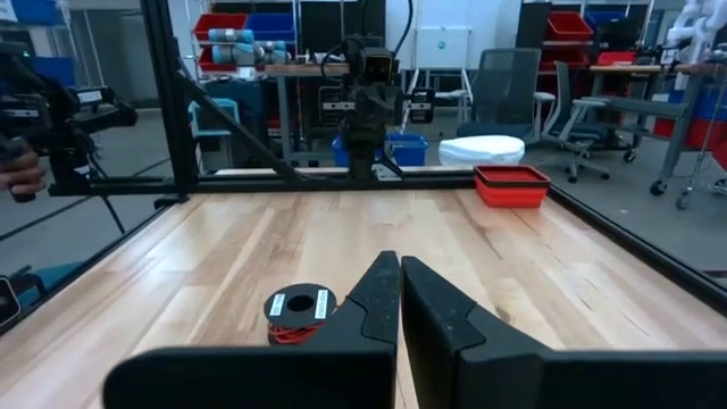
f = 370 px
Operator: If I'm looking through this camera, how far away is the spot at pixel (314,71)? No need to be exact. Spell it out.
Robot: two hundred thirty-seven centimetres
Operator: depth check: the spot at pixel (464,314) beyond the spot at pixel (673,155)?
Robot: no
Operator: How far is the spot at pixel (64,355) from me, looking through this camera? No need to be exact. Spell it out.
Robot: thirty-three centimetres
